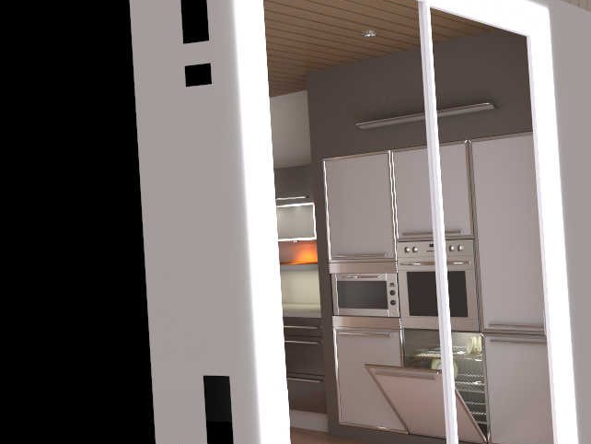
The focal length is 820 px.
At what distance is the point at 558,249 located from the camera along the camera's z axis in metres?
4.29

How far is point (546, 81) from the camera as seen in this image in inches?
169

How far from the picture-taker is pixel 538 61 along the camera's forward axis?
14.1 ft

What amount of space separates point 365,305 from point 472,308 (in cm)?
85

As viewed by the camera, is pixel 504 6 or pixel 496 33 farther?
pixel 496 33

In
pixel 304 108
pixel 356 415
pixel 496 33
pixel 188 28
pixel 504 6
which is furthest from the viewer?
pixel 304 108

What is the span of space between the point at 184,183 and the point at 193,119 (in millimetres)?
195

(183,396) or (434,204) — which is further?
(434,204)

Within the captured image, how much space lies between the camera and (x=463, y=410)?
5.07 meters

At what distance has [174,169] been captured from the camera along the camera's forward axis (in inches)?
91.0

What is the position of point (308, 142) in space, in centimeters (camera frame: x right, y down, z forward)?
(11, -67, 685)

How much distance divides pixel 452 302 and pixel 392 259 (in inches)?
21.0

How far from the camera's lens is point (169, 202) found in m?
2.29

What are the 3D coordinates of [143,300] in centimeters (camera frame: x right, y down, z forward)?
(-41, 21, 221)

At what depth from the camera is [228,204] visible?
2.47 metres

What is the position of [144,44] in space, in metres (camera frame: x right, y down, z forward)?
(-0.42, -0.49, 2.25)

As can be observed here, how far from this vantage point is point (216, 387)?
2.39m

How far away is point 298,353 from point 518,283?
1.94m

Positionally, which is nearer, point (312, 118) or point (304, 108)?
point (312, 118)

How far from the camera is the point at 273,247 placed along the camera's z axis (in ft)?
8.70

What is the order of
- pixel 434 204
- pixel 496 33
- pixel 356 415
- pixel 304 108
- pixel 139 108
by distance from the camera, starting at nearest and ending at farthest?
pixel 139 108 < pixel 434 204 < pixel 496 33 < pixel 356 415 < pixel 304 108

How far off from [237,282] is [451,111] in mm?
3071

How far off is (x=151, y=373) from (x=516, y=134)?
341cm
